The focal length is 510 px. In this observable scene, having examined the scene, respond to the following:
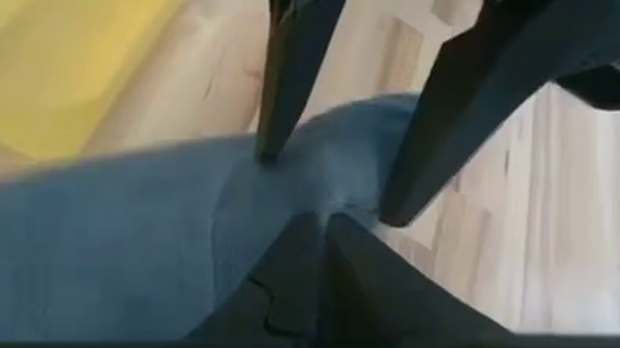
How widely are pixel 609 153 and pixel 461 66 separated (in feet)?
1.232

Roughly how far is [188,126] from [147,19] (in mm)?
74

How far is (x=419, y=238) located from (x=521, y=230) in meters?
0.091

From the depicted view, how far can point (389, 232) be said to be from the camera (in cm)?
31.4

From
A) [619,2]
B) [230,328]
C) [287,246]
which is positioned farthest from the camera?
[619,2]

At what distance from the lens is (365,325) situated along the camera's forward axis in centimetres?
7.2

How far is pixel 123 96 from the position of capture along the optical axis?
0.885ft

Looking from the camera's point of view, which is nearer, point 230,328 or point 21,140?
point 230,328

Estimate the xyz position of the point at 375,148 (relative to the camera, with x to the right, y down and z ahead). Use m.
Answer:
(0.018, -0.007, 0.145)

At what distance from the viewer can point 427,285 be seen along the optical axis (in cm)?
7.5

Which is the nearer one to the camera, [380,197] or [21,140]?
[380,197]

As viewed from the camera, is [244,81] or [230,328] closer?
[230,328]

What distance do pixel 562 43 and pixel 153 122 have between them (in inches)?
8.03

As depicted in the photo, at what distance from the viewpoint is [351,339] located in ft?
0.263

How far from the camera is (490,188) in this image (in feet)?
1.215

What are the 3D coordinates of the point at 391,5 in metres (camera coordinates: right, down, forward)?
(0.065, -0.136, 0.409)

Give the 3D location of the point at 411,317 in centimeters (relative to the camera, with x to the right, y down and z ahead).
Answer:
(1.3, 1.8, 6.6)

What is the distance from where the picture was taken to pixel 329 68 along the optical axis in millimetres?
348

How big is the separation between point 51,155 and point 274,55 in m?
0.160

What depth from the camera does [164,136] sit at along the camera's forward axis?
271 millimetres

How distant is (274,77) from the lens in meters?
0.127

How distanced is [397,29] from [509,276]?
198 mm

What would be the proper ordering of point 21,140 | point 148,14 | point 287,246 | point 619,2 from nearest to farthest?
point 287,246, point 619,2, point 21,140, point 148,14
